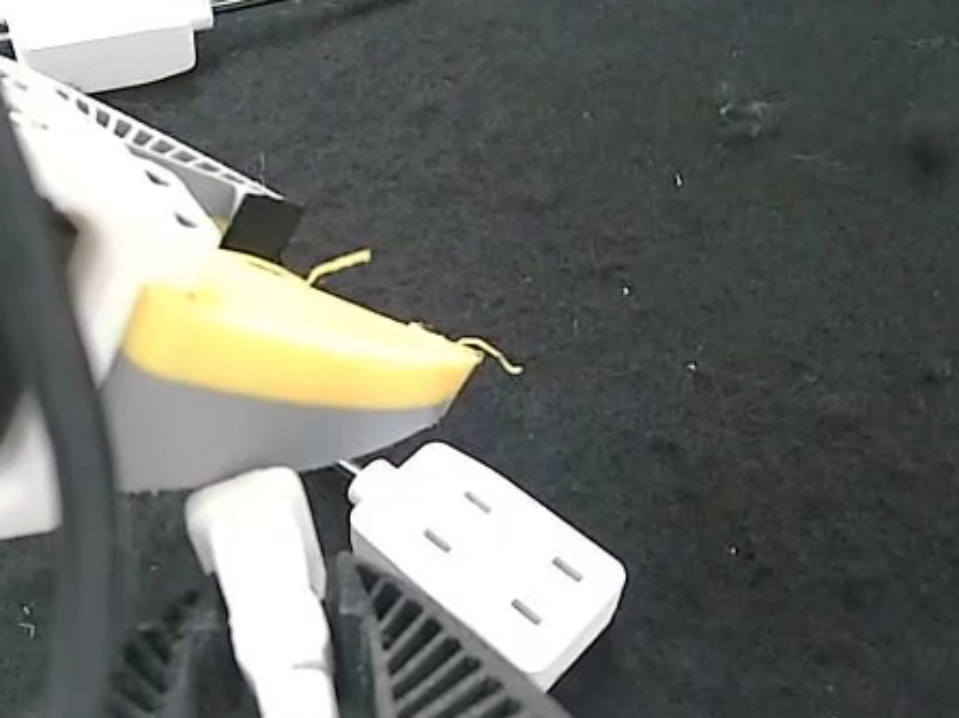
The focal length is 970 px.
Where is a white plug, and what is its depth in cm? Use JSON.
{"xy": [439, 521], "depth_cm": 18.5}
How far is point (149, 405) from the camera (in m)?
0.11
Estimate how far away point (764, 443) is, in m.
0.22
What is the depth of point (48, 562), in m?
0.20
